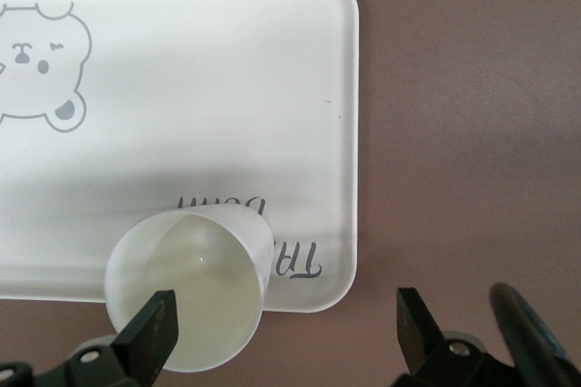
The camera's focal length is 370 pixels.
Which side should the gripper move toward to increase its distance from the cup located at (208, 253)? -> right
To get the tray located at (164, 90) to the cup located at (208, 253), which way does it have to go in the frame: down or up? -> down
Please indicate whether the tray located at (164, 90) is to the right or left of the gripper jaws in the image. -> left
